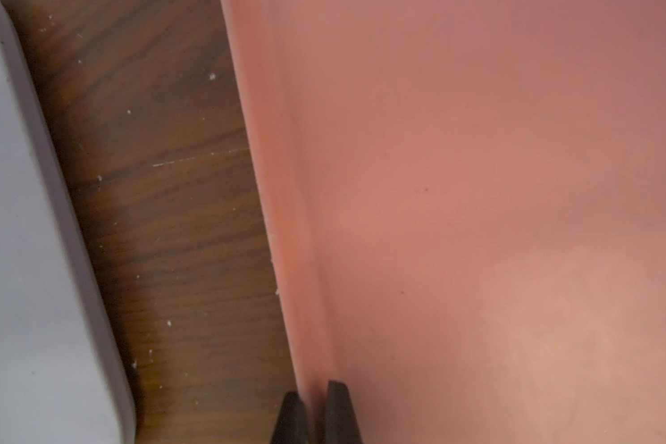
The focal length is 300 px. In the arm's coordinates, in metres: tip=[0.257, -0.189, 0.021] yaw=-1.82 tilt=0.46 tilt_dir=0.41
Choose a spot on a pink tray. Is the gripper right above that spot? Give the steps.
Pink tray: pixel (483, 88)
Spot straight below the gripper: (304, 364)
Offset right in the picture ≈ 0.049 m
Offset up in the picture ≈ 0.082 m
Picture right, in the arm's axes = (cos(yaw), sin(yaw)) = (cos(-1.82), sin(-1.82)) = (-0.247, -0.969)
Picture up, in the arm's axes = (-sin(yaw), cos(yaw)) = (0.969, -0.247)
Move = offset right · picture right + offset up · picture up = 0.049 · (-0.247, -0.969) + 0.082 · (0.969, -0.247) = (0.067, -0.068) m
Target = tip + move = (0.257, -0.189) + (0.067, -0.068) = (0.324, -0.257) m
Length of the move = √(0.067² + (-0.068)²) = 0.095 m
Lined up (within 0.02 m)? 0.095 ≥ 0.02, so no
